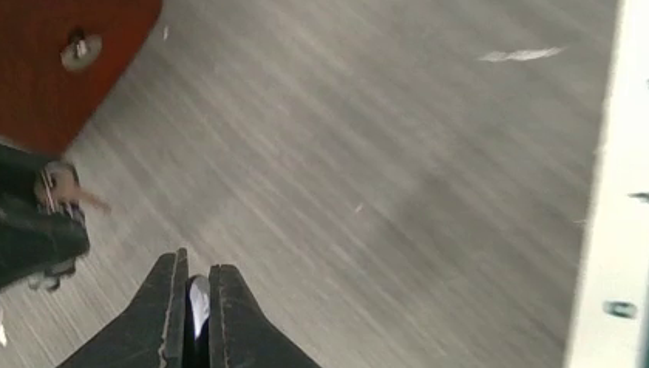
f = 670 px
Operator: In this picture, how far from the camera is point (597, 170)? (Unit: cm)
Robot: 23.8 centimetres
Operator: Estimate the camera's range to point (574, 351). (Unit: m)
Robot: 0.235 metres
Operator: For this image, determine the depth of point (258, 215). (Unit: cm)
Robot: 28.7 centimetres
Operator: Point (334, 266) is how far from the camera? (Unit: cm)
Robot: 27.2 centimetres
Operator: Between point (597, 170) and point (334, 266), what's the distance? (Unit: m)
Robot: 0.099 metres
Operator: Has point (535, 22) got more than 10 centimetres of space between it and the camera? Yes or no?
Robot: yes
